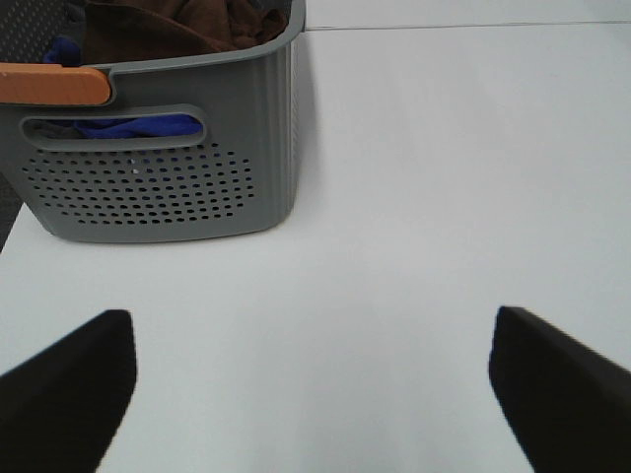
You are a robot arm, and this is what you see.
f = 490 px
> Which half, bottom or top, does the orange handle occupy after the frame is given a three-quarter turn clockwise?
bottom
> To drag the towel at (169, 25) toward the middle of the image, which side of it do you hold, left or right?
right
